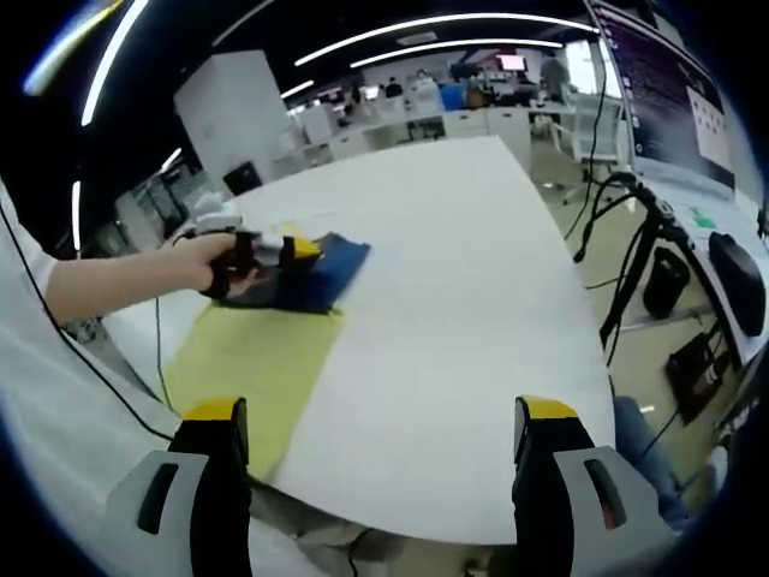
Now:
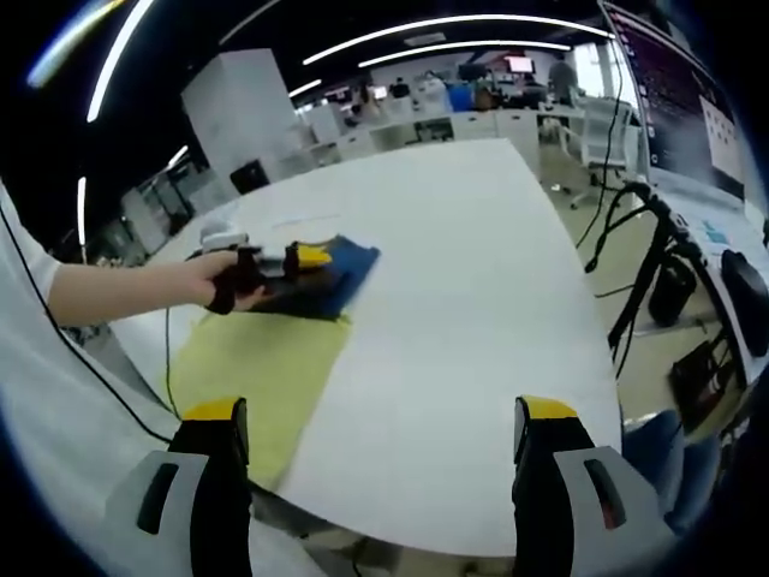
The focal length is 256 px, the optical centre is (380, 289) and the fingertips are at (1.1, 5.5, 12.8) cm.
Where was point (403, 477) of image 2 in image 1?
[398, 469]
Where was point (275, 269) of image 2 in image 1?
[271, 257]
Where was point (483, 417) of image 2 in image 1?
[477, 411]
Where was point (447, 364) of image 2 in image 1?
[439, 356]
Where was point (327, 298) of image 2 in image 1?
[320, 292]
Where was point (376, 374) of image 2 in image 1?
[369, 365]
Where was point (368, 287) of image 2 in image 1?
[360, 281]
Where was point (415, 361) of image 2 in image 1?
[406, 352]
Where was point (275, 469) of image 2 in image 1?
[270, 461]
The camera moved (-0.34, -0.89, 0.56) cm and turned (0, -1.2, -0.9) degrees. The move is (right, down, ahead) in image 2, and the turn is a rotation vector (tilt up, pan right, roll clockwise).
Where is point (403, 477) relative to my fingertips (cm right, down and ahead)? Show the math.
Match in image 1: (398, 469)
Lens distortion: too large to triangulate
Depth by eye ≈ 17.8 cm
Right of the camera ≈ 1.9 cm
Down from the camera ≈ 16.4 cm
From the fingertips = (right, down, depth) − fingertips = (1.9, 16.4, 17.8) − (1.1, 5.5, 12.8) = (0.8, 10.9, 5.0) cm
Between the fingers? no
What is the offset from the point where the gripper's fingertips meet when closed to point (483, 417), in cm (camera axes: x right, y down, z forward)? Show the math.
Match in image 1: (477, 411)
Lens distortion: too large to triangulate
Depth by eye ≈ 19.8 cm
Right of the camera ≈ 9.4 cm
Down from the camera ≈ 11.6 cm
From the fingertips = (right, down, depth) − fingertips = (9.4, 11.6, 19.8) − (1.1, 5.5, 12.8) = (8.3, 6.1, 7.0) cm
Between the fingers? no
